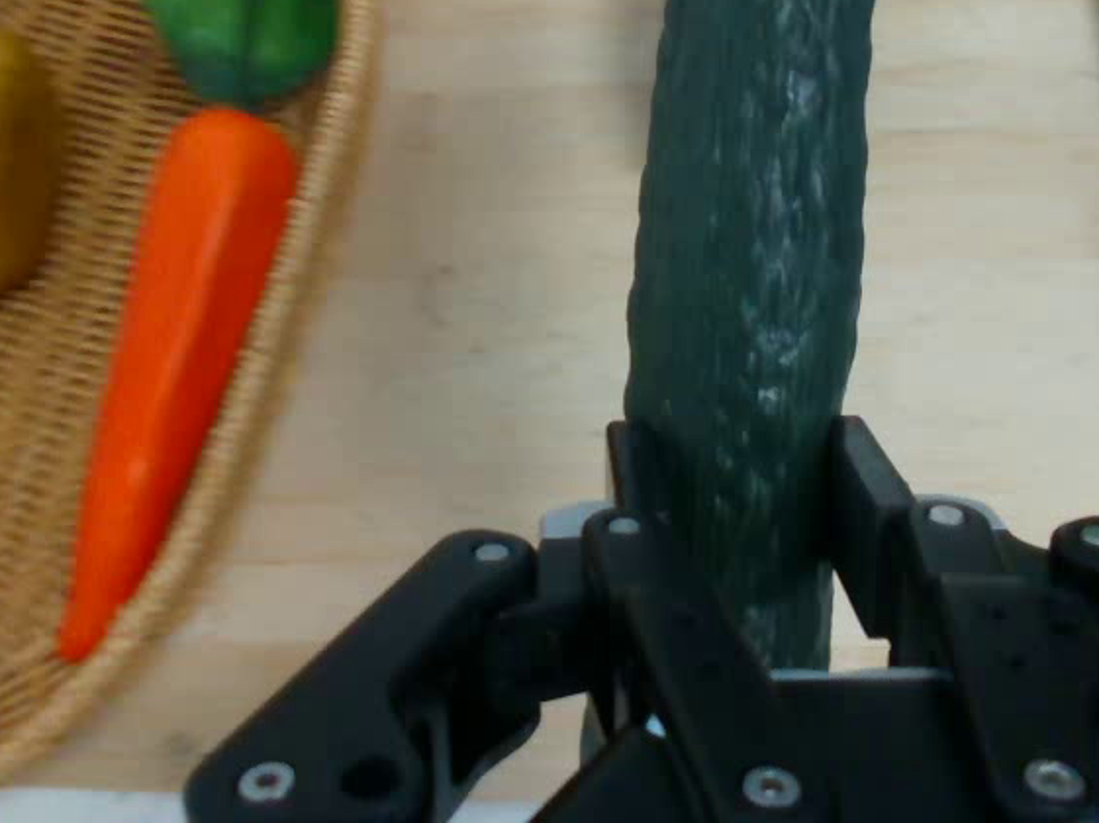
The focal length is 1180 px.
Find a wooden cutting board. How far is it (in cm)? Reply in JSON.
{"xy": [488, 275], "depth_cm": 39.3}
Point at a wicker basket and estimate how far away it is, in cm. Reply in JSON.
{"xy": [0, 530], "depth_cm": 38.5}
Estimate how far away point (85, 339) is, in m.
0.405
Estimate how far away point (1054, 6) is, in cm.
39.7
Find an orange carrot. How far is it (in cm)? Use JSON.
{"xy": [175, 355], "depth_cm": 35.6}
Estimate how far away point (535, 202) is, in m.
0.398
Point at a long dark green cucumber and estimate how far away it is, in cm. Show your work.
Pixel: (763, 216)
Edges: (634, 257), (861, 278)
Apparent size = sqrt((861 - 634)**2 + (278 - 257)**2) = 228 px
True size ~ 3.6 cm
Depth = focal length * true size / apparent size = 1180 * 3.6 / 228 = 18.6 cm
